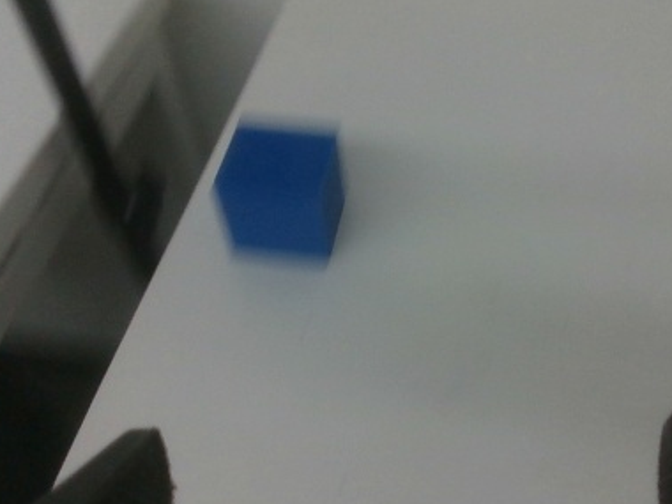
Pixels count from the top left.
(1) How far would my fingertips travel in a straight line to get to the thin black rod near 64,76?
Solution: 41cm
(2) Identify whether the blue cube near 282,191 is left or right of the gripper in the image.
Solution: left
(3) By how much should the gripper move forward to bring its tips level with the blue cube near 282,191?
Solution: 26cm
